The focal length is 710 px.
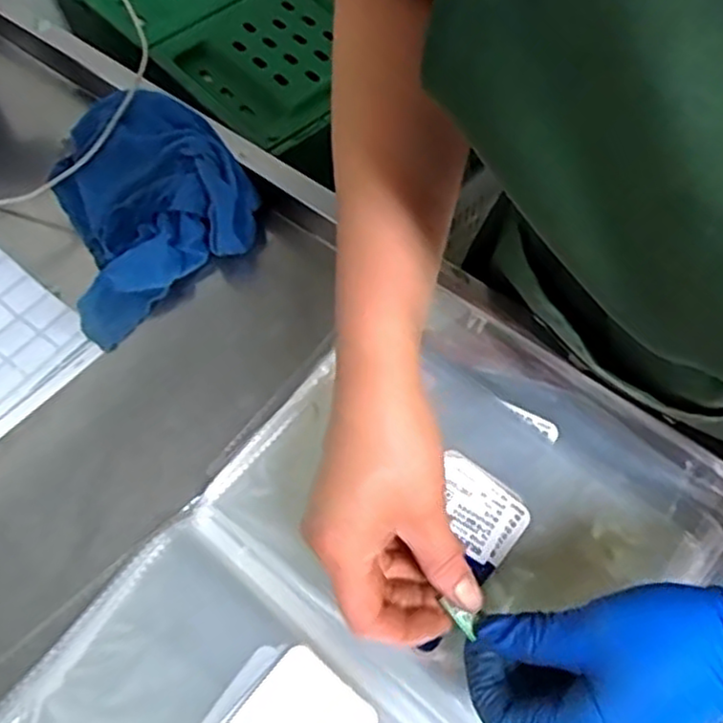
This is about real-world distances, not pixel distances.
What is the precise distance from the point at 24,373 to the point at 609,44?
445 mm

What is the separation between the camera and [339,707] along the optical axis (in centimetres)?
39.3

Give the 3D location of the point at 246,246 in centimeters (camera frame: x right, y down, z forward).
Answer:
(-8.7, -8.8, 54.1)

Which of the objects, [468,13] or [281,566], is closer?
[468,13]

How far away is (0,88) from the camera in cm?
75.0

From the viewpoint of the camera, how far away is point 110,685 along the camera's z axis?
0.406 metres

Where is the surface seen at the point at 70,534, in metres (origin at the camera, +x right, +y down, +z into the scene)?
(-0.181, 0.107, 0.462)

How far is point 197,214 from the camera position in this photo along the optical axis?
534 mm

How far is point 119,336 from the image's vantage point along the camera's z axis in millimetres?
521

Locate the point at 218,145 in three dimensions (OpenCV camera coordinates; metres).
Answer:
(-0.105, -0.159, 0.522)

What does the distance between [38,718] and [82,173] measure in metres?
0.361

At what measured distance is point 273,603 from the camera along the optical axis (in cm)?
41.9

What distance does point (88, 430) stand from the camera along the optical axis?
493 millimetres

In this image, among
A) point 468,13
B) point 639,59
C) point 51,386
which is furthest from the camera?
point 51,386

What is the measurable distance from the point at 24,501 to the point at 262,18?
0.483m

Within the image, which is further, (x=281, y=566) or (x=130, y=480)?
(x=130, y=480)

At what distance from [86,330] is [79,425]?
6.9cm

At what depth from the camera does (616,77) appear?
0.188 m

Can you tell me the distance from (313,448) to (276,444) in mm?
24

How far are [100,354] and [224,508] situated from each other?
0.156 metres

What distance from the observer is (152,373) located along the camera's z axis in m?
0.514

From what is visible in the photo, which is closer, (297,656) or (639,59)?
(639,59)

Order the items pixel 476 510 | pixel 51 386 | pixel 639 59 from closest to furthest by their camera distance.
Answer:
pixel 639 59 → pixel 476 510 → pixel 51 386
